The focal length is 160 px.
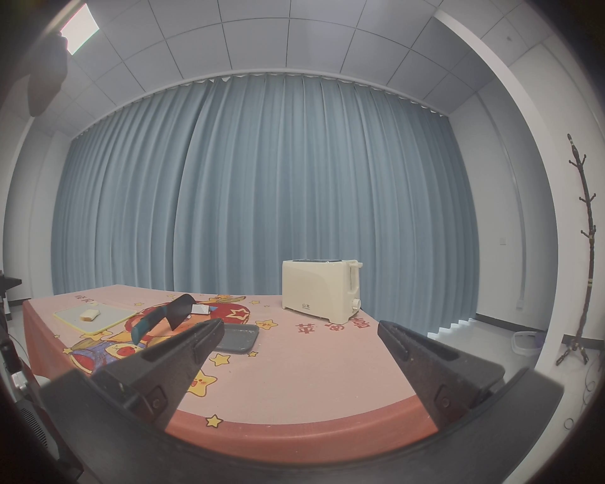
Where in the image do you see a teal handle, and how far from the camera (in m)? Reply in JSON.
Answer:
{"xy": [161, 314], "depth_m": 0.269}

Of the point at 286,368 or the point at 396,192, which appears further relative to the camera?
the point at 396,192

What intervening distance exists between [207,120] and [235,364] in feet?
6.06

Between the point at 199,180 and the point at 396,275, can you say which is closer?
the point at 199,180

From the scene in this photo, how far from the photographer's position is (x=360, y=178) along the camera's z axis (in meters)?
1.33

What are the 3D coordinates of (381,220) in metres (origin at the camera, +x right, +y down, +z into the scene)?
(0.688, -0.189, 1.317)

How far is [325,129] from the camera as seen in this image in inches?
52.12

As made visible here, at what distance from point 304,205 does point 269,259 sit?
1.581 ft

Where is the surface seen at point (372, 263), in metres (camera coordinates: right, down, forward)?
(0.592, 0.173, 1.284)

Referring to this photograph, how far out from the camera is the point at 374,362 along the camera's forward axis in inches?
8.77

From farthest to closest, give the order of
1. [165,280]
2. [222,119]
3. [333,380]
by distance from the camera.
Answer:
1. [222,119]
2. [165,280]
3. [333,380]

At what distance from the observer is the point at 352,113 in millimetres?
1379

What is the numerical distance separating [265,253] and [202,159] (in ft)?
3.22

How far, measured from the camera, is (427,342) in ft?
0.20

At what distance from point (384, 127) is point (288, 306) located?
1931 millimetres

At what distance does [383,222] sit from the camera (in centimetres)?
131.8

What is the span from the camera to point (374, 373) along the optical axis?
19.5 centimetres

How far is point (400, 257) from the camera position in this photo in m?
1.31

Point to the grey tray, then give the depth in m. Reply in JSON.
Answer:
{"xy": [239, 338], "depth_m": 0.303}

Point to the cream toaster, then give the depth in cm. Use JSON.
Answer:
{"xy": [322, 298], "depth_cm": 41.7}
